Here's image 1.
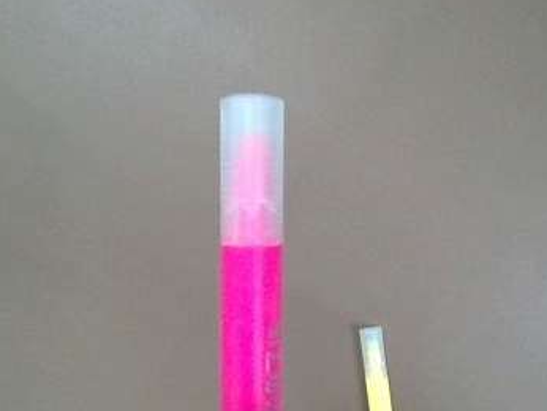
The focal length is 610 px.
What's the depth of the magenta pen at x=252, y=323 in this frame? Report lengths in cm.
About 13.6 cm.
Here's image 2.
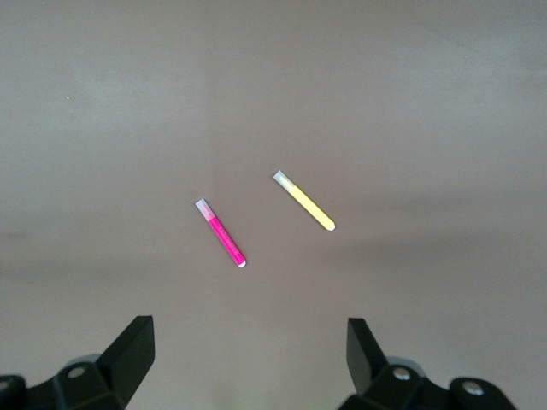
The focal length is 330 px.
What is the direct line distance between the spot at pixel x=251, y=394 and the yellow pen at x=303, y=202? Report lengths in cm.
About 39.1 cm.
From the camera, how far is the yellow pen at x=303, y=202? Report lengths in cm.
About 54.0 cm.
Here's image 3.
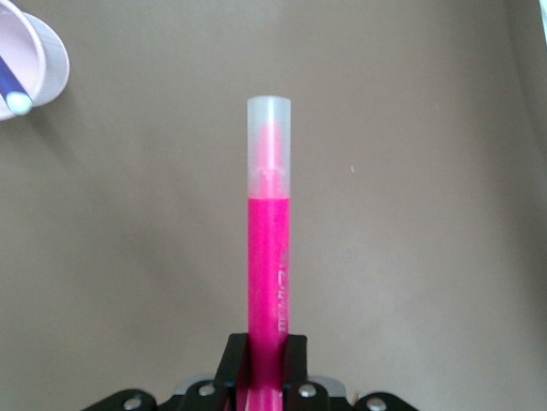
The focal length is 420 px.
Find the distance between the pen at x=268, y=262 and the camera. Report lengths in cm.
About 13.8 cm.
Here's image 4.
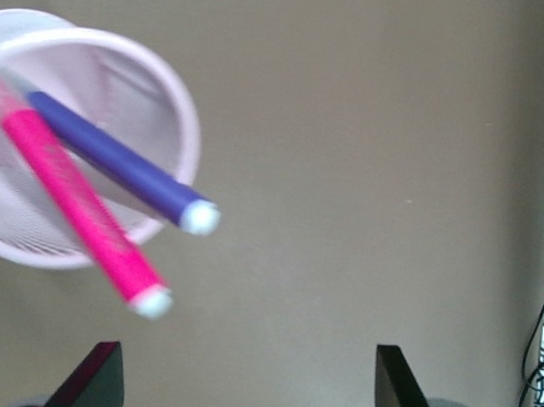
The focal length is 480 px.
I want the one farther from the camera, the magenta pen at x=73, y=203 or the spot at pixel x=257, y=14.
The spot at pixel x=257, y=14.
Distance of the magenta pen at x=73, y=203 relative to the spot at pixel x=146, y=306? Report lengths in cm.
About 4.5 cm.
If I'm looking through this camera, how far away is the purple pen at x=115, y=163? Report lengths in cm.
About 17.5 cm.
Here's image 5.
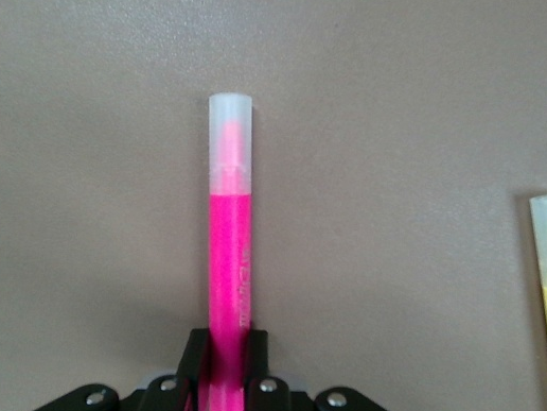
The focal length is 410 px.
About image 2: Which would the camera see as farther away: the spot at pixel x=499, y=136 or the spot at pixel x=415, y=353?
The spot at pixel x=415, y=353.
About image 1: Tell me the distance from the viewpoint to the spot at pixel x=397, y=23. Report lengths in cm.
About 42.1 cm.
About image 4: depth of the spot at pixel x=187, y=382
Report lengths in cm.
About 40.0 cm.
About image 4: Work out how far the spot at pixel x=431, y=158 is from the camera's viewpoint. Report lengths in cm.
About 47.6 cm.
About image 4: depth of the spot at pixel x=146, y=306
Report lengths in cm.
About 14.1 cm.
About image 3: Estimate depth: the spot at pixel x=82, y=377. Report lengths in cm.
About 49.0 cm.
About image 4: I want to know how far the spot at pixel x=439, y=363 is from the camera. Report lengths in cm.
About 69.2 cm.
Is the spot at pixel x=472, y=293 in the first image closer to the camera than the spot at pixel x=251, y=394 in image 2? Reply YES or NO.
YES.
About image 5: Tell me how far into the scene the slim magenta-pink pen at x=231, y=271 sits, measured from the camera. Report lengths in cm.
About 14.3 cm.
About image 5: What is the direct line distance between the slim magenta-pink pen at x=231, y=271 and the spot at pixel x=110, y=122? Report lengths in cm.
About 7.3 cm.
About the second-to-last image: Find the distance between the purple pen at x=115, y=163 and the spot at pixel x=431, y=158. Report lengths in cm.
About 37.3 cm.
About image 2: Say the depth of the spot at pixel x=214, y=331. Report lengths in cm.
About 59.9 cm.
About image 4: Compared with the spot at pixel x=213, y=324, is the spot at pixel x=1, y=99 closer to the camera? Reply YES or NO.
YES.
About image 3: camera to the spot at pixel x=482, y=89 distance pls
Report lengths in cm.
About 50.8 cm.
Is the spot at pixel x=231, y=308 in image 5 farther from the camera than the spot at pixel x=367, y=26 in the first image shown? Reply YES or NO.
NO.
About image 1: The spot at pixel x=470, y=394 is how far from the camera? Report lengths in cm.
About 42.0 cm.
